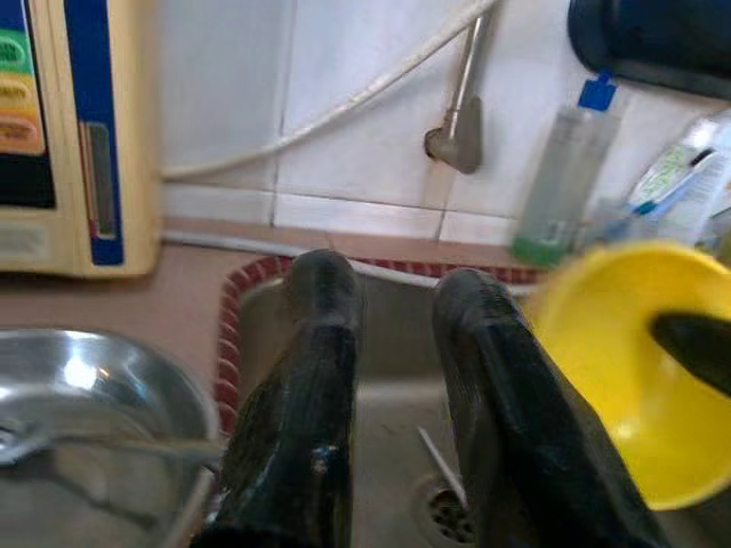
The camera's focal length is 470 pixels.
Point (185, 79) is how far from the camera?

0.389 meters.

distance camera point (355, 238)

0.484 meters.

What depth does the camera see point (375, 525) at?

0.371 meters.

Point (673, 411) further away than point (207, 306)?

No.

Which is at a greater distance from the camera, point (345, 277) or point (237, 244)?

Point (237, 244).

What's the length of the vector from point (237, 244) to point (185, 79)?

0.147 meters.

